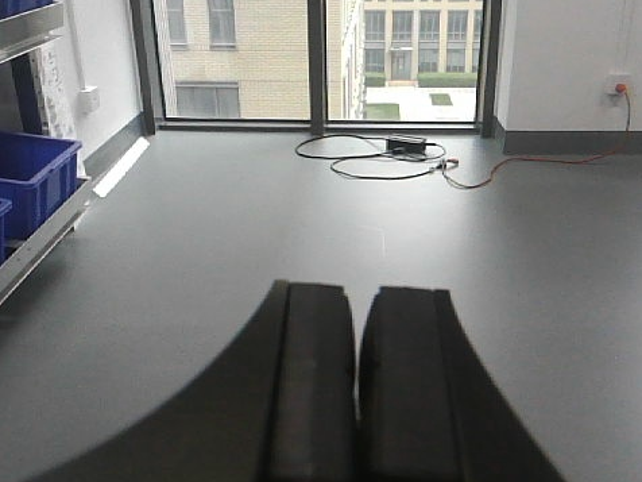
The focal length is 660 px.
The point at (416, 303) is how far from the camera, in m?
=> 0.113
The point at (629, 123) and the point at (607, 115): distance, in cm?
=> 10.3
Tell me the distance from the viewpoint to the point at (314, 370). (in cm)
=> 9.7
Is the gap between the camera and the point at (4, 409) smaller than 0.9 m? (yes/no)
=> No.
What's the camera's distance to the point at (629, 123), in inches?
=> 109.3
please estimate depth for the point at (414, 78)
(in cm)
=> 305.1
